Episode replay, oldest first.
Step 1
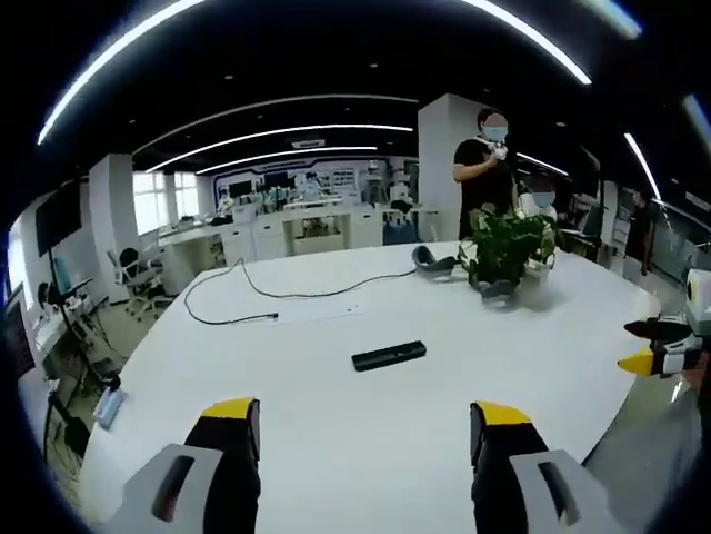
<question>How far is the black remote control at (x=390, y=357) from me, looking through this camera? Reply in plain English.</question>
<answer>Around 0.45 metres.</answer>
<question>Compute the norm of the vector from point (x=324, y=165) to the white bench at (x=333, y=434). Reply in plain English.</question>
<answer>It's about 4.74 metres.</answer>
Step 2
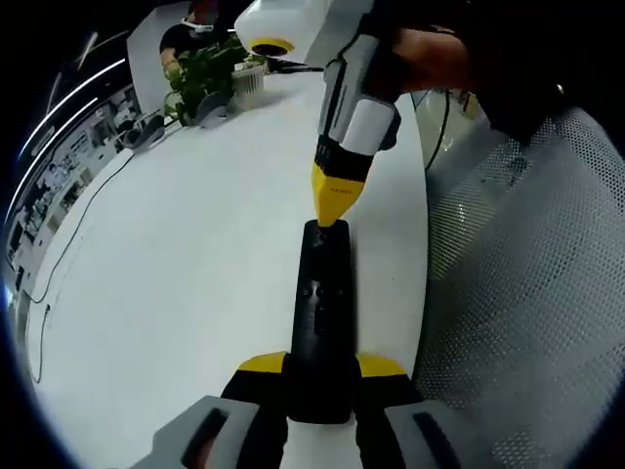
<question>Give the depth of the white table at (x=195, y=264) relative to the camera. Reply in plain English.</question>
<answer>It's 0.17 metres away.</answer>
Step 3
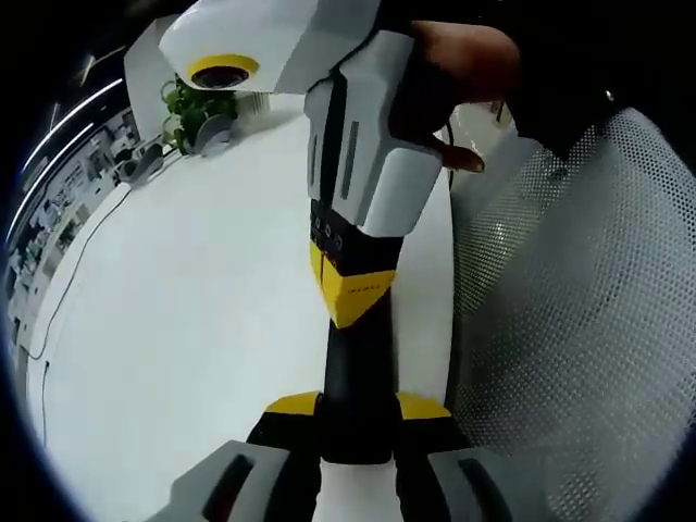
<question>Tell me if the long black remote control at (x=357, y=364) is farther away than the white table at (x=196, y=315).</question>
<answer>No</answer>
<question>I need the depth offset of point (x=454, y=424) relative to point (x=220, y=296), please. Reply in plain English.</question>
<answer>Something like -0.10 metres.</answer>
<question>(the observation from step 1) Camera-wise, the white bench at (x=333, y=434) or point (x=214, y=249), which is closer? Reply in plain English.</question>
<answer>Going with the white bench at (x=333, y=434).</answer>
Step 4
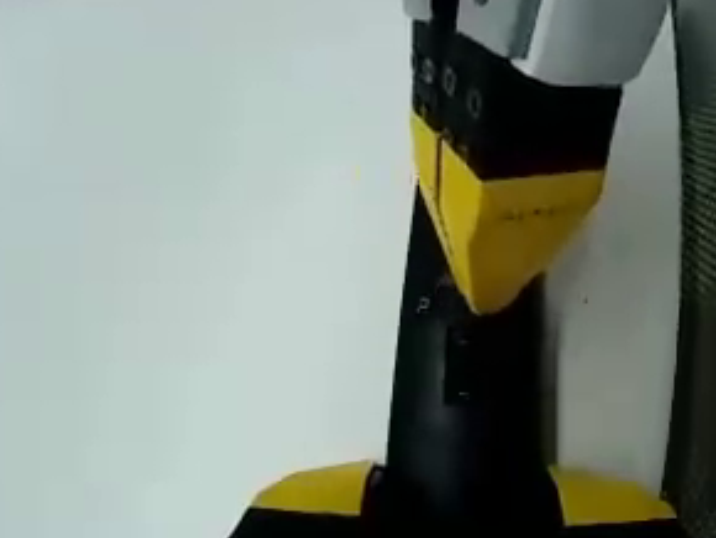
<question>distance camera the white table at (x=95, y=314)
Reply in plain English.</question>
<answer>It's roughly 0.18 metres from the lens.</answer>
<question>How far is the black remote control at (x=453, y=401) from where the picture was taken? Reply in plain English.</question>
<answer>It's 0.12 metres away.</answer>
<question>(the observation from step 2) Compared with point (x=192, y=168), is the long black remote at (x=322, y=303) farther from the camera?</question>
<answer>No</answer>
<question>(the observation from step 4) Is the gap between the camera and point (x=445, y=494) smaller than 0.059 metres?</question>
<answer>No</answer>
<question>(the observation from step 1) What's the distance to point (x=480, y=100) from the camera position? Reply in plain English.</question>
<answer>About 2.16 metres from the camera.</answer>
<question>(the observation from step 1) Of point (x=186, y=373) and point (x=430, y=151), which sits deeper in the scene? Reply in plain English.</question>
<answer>My answer is point (x=430, y=151).</answer>
